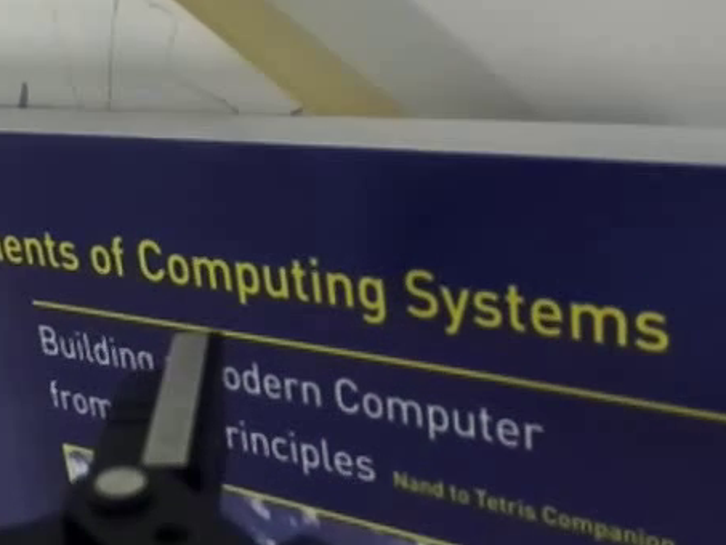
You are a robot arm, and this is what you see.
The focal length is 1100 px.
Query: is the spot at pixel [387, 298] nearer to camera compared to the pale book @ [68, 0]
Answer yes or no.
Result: yes
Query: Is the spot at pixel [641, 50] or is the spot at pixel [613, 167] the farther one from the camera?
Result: spot at pixel [641, 50]
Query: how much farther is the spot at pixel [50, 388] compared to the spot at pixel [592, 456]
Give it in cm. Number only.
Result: 4.9
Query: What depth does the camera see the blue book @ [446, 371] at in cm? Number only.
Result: 16.2
